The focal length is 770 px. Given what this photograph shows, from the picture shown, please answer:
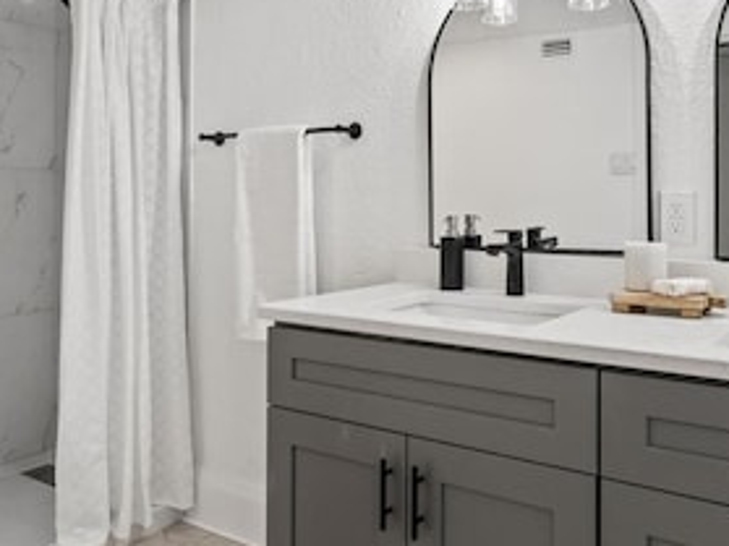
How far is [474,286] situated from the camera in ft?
7.39

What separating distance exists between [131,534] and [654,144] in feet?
7.47

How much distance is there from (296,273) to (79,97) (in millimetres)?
963

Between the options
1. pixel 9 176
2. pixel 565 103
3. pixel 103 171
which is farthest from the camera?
pixel 9 176

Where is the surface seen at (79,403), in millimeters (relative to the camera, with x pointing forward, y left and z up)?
(2743, 948, -428)

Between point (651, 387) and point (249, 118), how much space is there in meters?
1.87

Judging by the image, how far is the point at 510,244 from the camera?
6.75 ft

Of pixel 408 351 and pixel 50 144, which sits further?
pixel 50 144

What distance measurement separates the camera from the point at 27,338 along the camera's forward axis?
3.50 meters

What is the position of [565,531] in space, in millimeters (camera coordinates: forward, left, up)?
(1479, -388, -487)

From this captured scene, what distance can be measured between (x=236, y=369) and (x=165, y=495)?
552mm

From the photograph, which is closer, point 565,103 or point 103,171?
point 565,103

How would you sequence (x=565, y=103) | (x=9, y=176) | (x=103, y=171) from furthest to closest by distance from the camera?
(x=9, y=176), (x=103, y=171), (x=565, y=103)

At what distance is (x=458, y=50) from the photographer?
224 centimetres

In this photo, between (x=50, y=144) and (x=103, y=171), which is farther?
(x=50, y=144)

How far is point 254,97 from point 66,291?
0.92 meters

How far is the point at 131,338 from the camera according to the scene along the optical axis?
2841mm

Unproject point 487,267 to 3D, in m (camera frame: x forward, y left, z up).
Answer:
(2.23, -0.37, 0.02)

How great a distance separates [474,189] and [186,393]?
1.42 meters

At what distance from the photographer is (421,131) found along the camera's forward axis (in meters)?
2.36

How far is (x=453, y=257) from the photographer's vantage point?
2.19 metres

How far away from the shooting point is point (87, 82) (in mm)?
2678

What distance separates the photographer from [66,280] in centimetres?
270
